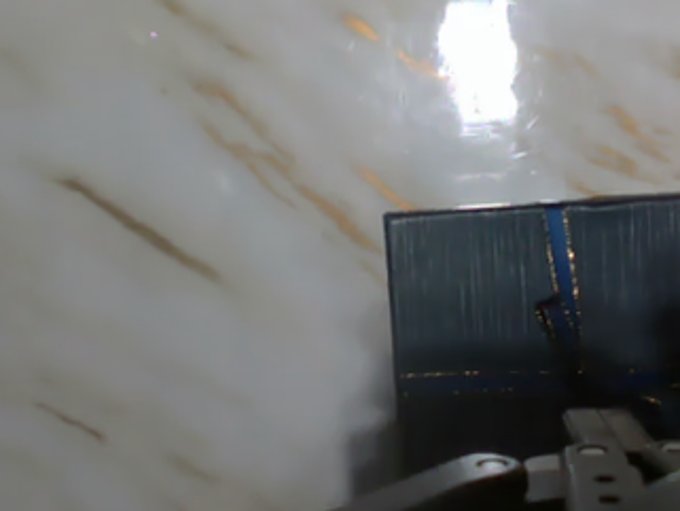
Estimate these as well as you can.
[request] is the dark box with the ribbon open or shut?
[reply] the box looks shut.
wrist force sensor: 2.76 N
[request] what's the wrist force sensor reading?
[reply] the wrist force sensor reads 2.76 N.
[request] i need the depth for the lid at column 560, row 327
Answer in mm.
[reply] 414 millimetres
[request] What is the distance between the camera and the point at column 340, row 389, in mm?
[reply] 461 millimetres
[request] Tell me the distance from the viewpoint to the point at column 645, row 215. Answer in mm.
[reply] 408 millimetres
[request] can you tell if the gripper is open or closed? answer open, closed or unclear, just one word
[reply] unclear
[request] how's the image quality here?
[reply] a bit blurry, with a bright glare spot
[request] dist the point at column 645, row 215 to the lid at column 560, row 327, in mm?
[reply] 62 millimetres
